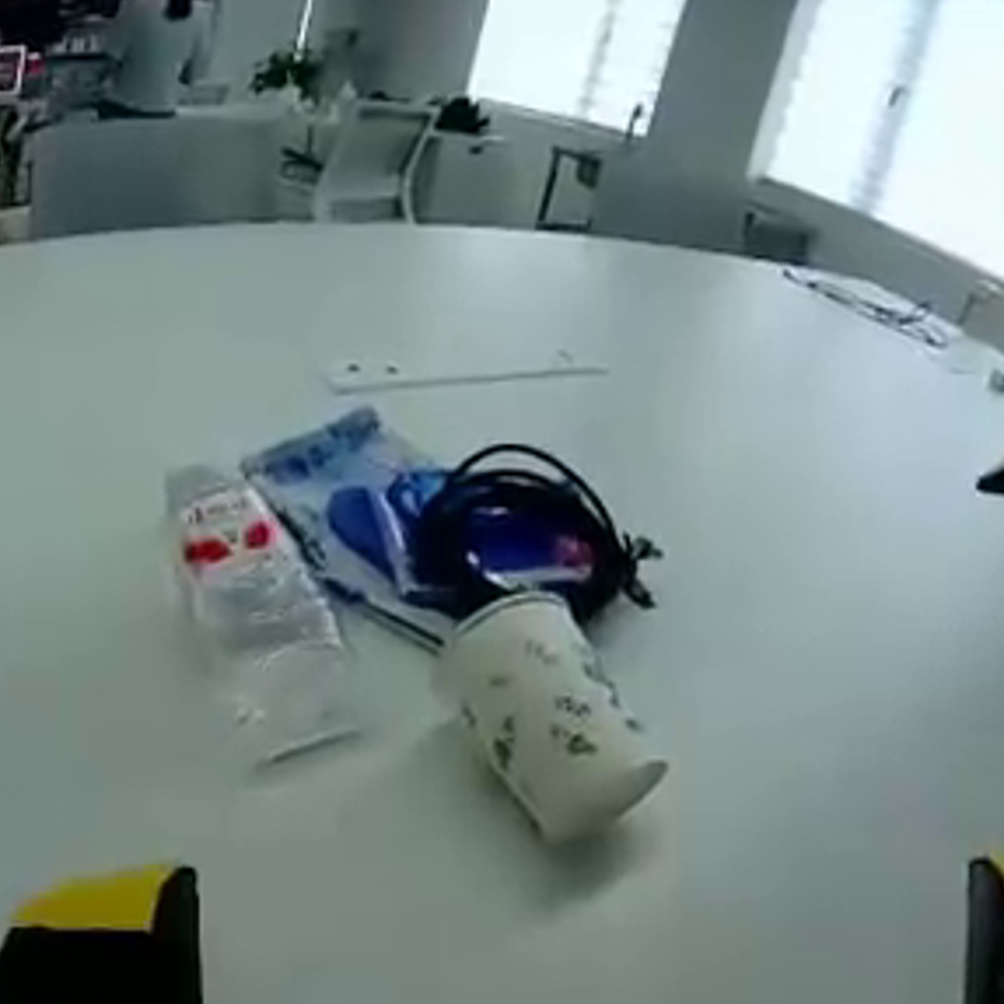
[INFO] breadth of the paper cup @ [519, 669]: 5 centimetres
